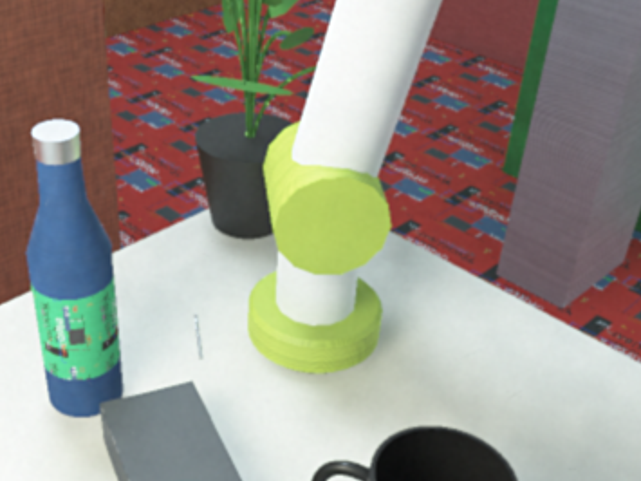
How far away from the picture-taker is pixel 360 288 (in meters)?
0.78

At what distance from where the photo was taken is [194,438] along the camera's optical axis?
0.61 m

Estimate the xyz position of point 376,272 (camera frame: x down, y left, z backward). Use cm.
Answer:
(3.1, -5.3, -86.1)

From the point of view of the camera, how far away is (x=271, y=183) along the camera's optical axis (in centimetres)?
69.1

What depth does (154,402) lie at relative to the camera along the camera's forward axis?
0.64m

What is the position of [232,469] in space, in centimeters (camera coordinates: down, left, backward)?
(15.3, 5.9, -58.9)

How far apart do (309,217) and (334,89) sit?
0.09 metres

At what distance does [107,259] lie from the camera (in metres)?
0.62

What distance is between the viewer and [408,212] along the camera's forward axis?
246.5 centimetres

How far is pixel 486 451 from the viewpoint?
561 mm

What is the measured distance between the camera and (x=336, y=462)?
1.822ft

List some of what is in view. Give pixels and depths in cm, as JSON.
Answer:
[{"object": "box", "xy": [168, 445], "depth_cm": 60.2}, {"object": "bottle", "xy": [73, 281], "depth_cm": 60.0}]
